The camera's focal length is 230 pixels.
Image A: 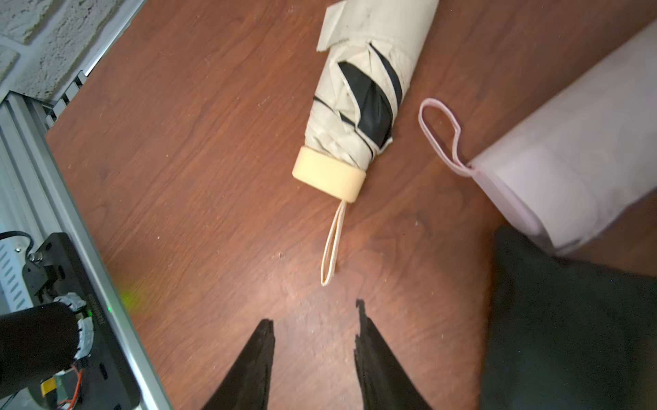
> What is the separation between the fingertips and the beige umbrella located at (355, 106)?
about 4.7 in
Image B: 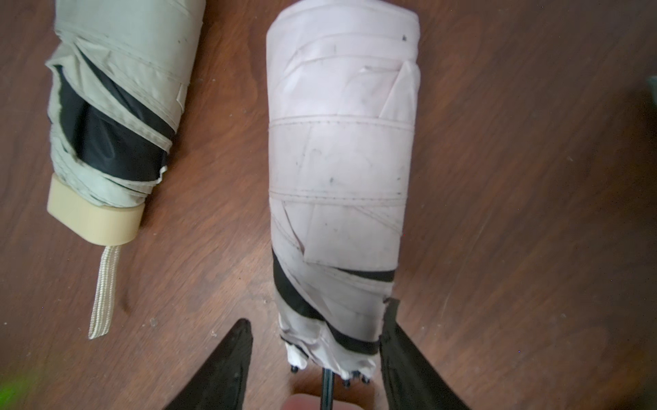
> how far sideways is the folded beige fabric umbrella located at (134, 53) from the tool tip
left 3.4 in
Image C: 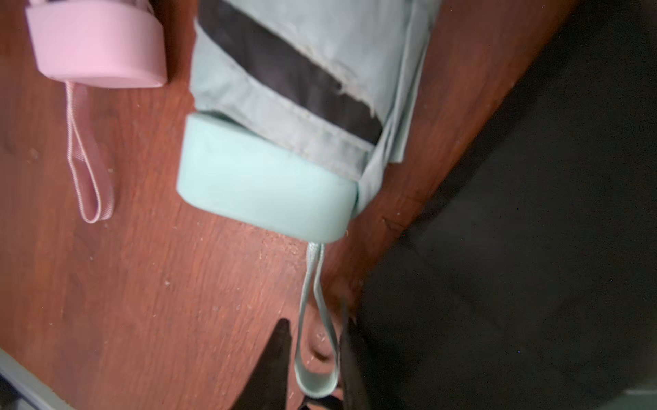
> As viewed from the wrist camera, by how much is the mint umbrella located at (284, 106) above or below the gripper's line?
up 3.3 in
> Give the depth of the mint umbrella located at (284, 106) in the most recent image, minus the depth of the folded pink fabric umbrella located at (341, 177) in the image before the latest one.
-1.2 in
